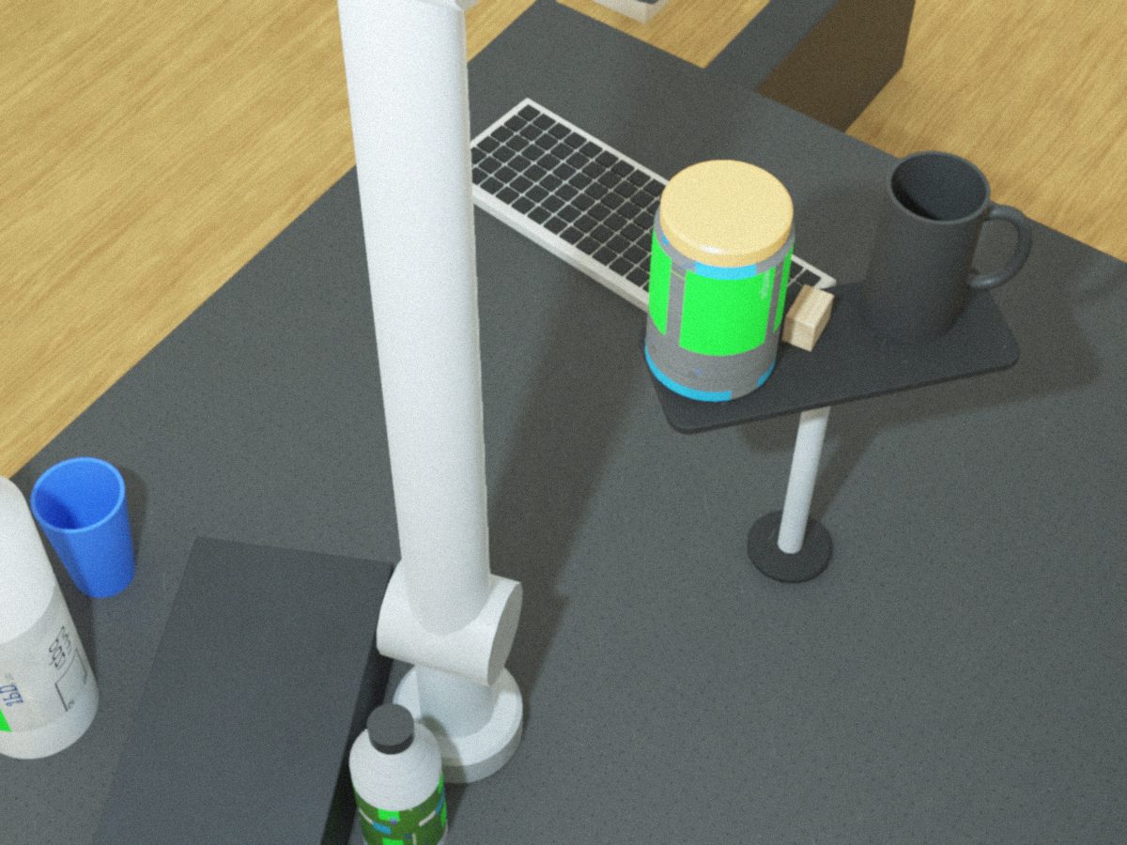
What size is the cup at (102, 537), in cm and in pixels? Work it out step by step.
Real size ~ 10.9 cm
Endpoints: (59, 464), (129, 583)
Apparent size = sqrt((129 - 59)**2 + (583 - 464)**2) = 138 px
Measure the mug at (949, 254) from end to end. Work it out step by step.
Real size ~ 12.3 cm
Endpoints: (932, 339), (969, 162)
Apparent size = sqrt((969 - 932)**2 + (339 - 162)**2) = 181 px
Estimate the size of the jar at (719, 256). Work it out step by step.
Real size ~ 15.8 cm
Endpoints: (697, 398), (734, 162)
Apparent size = sqrt((734 - 697)**2 + (398 - 162)**2) = 239 px
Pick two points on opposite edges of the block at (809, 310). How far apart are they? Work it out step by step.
Real size ~ 4.0 cm
Endpoints: (797, 344), (818, 289)
Apparent size = sqrt((818 - 797)**2 + (344 - 289)**2) = 59 px
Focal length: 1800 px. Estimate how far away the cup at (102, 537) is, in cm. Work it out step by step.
Depth = focal length * real size / apparent size = 1800 * 10.9 / 138 = 142.2 cm
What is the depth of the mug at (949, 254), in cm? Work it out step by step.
Depth = focal length * real size / apparent size = 1800 * 12.3 / 181 = 122.3 cm
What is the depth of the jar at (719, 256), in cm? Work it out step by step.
Depth = focal length * real size / apparent size = 1800 * 15.8 / 239 = 119.0 cm
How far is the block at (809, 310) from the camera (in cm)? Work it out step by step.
Depth = focal length * real size / apparent size = 1800 * 4.0 / 59 = 122.0 cm
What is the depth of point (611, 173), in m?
1.65
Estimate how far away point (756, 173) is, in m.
1.11
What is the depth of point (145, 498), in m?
1.44
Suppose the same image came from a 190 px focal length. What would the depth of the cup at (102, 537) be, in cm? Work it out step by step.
Depth = focal length * real size / apparent size = 190 * 10.9 / 138 = 15.0 cm
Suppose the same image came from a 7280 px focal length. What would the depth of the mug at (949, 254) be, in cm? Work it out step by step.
Depth = focal length * real size / apparent size = 7280 * 12.3 / 181 = 494.7 cm
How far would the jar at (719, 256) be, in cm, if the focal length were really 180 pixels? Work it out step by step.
Depth = focal length * real size / apparent size = 180 * 15.8 / 239 = 11.9 cm
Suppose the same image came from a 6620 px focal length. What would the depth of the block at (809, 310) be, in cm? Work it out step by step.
Depth = focal length * real size / apparent size = 6620 * 4.0 / 59 = 448.8 cm
